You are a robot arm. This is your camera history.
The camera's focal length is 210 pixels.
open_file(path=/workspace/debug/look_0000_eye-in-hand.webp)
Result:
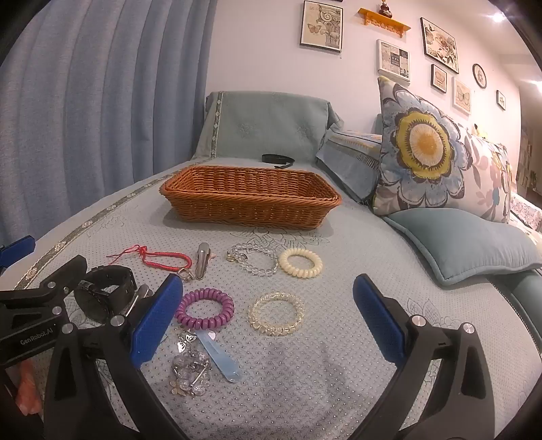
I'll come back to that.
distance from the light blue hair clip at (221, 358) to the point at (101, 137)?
78.6 cm.
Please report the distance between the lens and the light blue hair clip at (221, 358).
12.8 cm.
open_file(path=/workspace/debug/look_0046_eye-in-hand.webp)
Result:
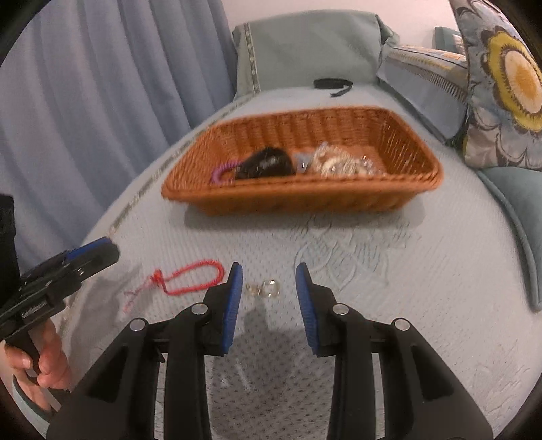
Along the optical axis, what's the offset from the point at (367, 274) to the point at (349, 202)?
2.6 cm.
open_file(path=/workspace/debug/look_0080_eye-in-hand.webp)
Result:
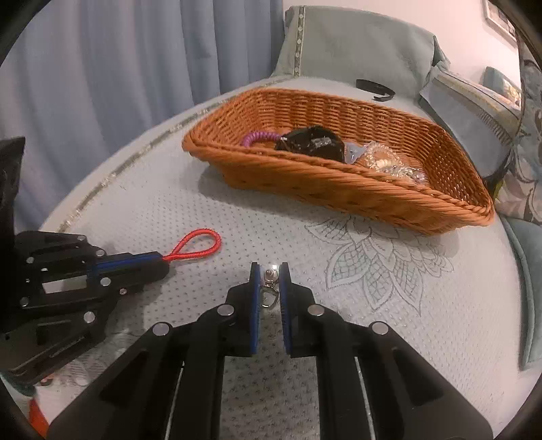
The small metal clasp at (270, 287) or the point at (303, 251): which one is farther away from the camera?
The point at (303, 251).
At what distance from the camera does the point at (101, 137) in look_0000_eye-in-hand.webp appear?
51.4 cm.
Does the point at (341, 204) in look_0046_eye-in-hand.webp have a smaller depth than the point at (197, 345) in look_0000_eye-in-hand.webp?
No.
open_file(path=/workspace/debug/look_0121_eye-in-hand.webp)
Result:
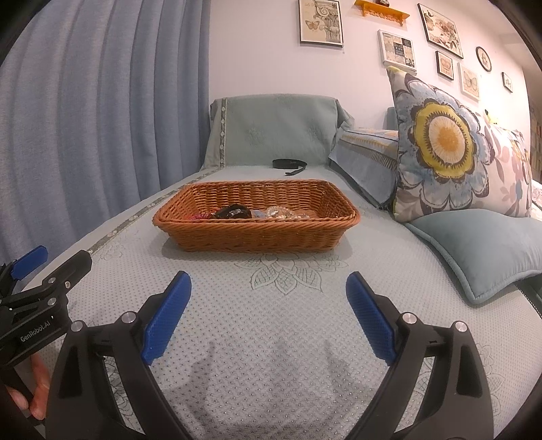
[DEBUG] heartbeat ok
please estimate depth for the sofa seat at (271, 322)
18.5 cm.
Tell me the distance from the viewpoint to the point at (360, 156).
72.5 cm.
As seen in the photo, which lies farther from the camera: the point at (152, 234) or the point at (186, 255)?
The point at (152, 234).
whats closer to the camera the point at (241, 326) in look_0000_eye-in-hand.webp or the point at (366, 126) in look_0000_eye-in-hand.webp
The point at (241, 326) in look_0000_eye-in-hand.webp.
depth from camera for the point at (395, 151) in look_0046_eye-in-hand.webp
22.1 cm.
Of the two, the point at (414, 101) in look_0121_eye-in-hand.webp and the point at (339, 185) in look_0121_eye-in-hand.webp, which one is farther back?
The point at (339, 185) in look_0121_eye-in-hand.webp.
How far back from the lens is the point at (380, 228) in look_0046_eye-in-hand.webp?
18.9 cm.
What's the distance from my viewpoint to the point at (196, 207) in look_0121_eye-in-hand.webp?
40.7 cm.
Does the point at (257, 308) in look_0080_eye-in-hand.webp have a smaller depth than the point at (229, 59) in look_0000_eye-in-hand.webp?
Yes.
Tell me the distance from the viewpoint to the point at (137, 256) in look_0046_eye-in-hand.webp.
23.2 cm.
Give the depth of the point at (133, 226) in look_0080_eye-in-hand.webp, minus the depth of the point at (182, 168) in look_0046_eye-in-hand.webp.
-5.5 cm.
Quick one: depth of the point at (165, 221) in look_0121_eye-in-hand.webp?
25.7 cm.
